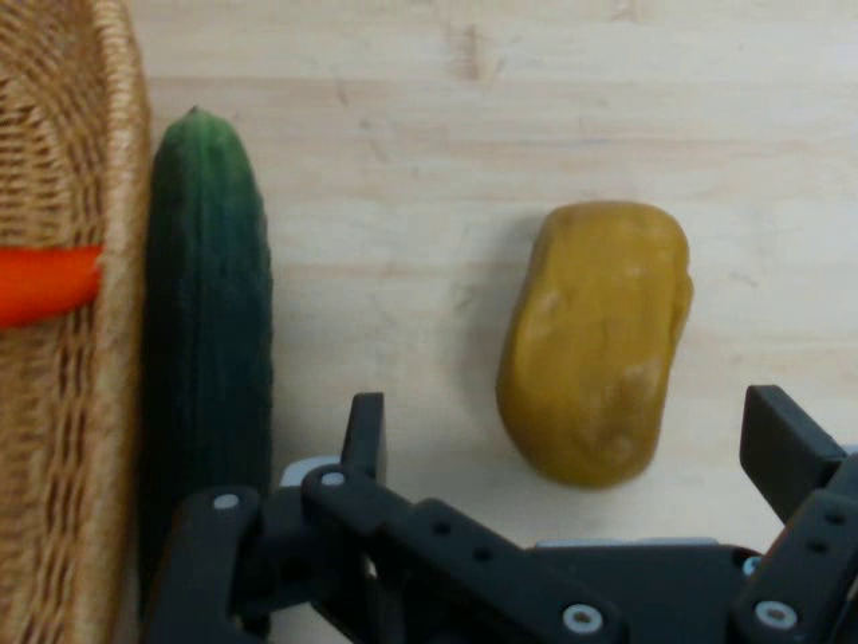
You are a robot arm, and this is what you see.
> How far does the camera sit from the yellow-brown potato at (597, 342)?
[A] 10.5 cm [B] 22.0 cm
[B] 22.0 cm
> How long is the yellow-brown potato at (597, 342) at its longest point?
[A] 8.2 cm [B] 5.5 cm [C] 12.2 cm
[A] 8.2 cm
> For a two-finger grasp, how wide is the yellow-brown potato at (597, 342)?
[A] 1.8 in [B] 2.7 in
[A] 1.8 in
